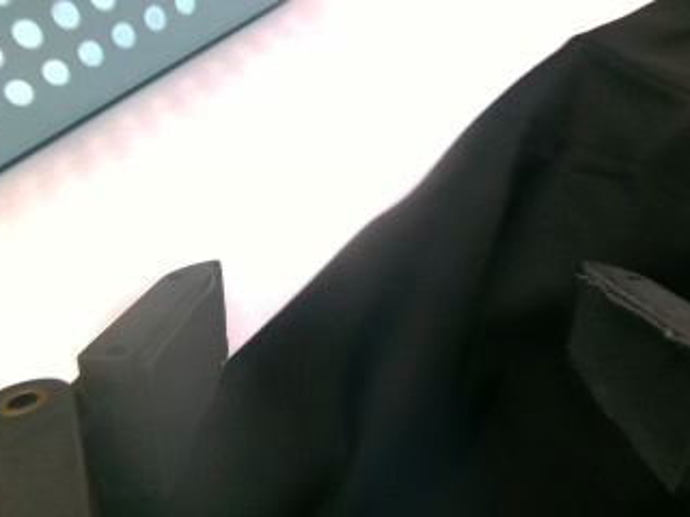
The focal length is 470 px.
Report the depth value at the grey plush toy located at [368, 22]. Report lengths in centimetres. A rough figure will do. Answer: grey plush toy not visible
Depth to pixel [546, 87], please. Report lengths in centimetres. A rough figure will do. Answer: 17 cm
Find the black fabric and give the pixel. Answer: [598, 162]
